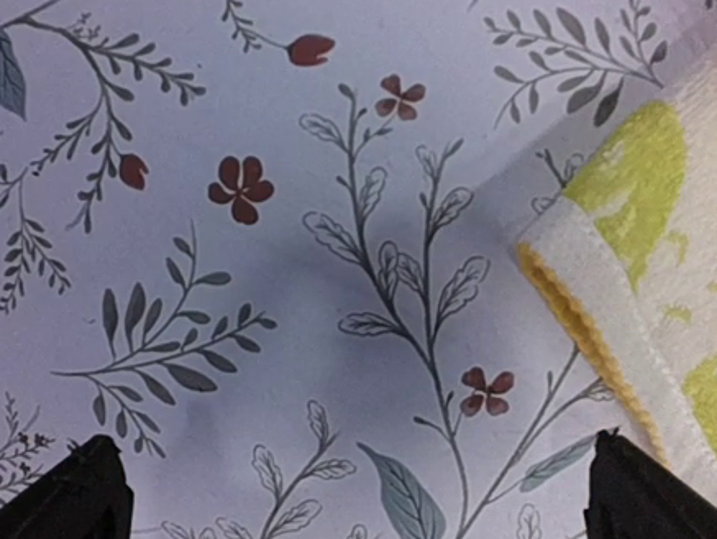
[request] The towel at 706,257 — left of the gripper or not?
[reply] no
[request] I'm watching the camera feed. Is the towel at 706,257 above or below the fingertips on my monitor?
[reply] above
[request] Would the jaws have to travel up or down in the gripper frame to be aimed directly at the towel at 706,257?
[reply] up
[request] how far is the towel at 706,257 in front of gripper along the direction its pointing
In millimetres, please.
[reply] ~39 millimetres
